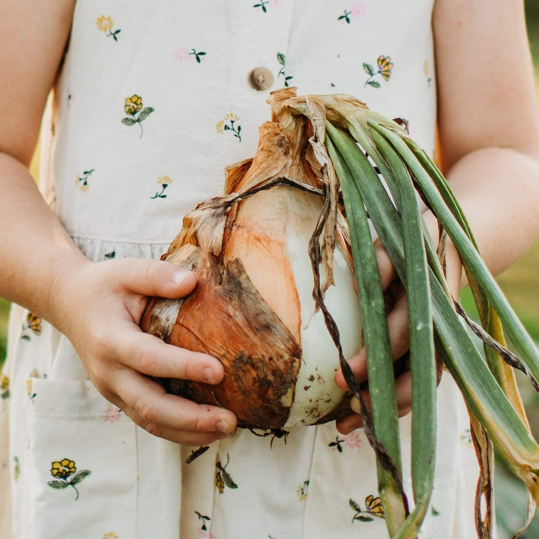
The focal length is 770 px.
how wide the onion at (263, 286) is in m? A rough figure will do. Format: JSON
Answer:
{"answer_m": 0.11}
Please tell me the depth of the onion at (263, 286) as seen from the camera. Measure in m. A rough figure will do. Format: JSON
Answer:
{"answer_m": 0.40}
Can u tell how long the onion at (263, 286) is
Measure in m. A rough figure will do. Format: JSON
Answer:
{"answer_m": 0.17}
